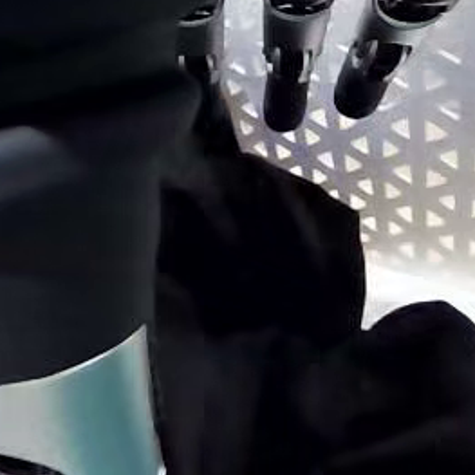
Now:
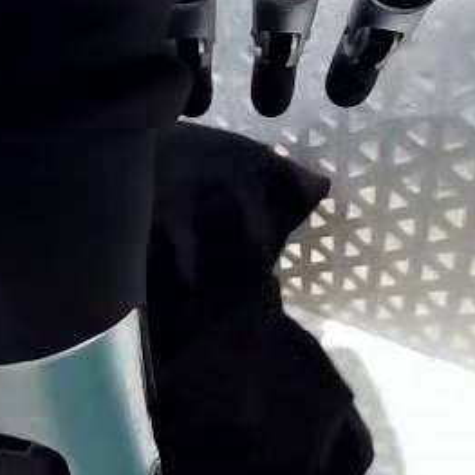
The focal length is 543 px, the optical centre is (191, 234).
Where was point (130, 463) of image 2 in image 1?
moved
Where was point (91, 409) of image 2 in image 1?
moved
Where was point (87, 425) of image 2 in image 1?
moved
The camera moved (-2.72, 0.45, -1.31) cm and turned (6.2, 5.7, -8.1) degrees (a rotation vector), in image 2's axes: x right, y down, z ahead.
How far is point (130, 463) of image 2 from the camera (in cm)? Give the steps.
Same point in image 1: it moved, so can't triangulate
Depth by eye ≈ 7.8 cm
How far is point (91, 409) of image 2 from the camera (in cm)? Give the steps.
Same point in image 1: it moved, so can't triangulate
Depth by eye ≈ 7.3 cm
